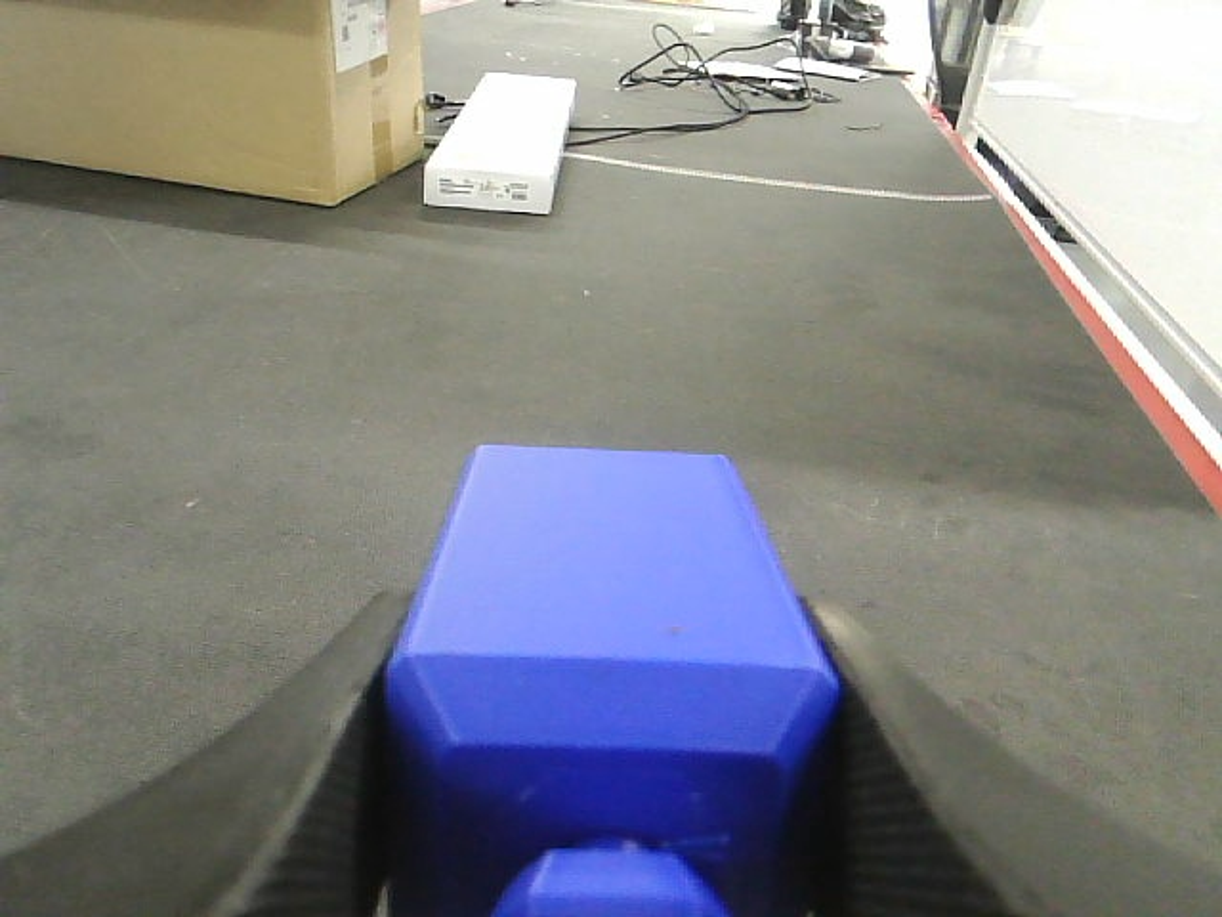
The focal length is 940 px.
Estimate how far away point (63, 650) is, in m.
0.42
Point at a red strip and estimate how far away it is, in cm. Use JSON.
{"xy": [1146, 383], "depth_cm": 76.9}
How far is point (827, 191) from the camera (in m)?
1.21
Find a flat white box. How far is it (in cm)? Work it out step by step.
Pixel: (501, 140)
Opposite edges: (442, 138), (564, 148)
Size in pixels = sqrt((564 - 442)^2 + (148 - 138)^2) = 122 px
Actual size: about 14.2 cm
Distance from the camera = focal length * actual size / size in pixels = 940 * 14.2 / 122 = 109.4 cm
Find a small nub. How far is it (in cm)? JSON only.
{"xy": [602, 885], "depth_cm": 8.3}
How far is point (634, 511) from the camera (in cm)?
12.6
